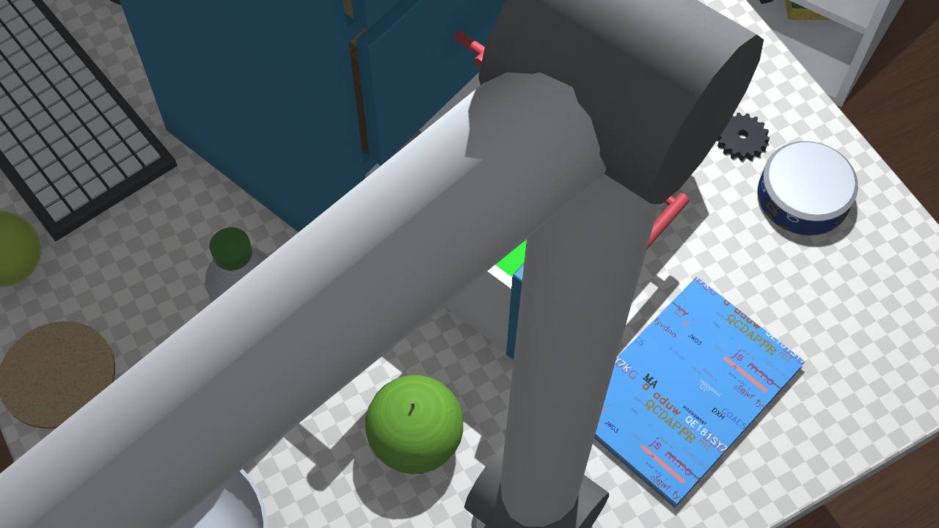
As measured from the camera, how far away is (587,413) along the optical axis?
0.71 meters

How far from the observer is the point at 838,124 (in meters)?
1.20

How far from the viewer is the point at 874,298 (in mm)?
1115

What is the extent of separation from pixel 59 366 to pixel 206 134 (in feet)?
0.78

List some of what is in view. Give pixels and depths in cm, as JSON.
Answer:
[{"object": "book", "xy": [690, 389], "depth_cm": 106.1}, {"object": "coaster", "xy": [55, 372], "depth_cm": 107.2}]

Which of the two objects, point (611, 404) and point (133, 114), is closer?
point (611, 404)

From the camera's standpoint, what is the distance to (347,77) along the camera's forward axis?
0.86 m

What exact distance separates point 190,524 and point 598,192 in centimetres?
62.8

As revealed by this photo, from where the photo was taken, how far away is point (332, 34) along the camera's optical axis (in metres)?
0.81

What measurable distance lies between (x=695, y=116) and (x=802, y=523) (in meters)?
1.60

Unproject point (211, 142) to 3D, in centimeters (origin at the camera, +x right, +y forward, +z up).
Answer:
(-23.2, 113.0, 10.9)

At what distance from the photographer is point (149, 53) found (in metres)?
1.07

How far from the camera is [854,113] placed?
89.79 inches

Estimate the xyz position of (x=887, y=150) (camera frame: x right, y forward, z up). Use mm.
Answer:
(744, 2243, 202)

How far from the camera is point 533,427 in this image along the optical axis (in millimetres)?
729

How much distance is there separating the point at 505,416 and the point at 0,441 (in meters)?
1.20

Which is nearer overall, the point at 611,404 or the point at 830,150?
the point at 611,404

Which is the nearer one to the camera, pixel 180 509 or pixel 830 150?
pixel 180 509
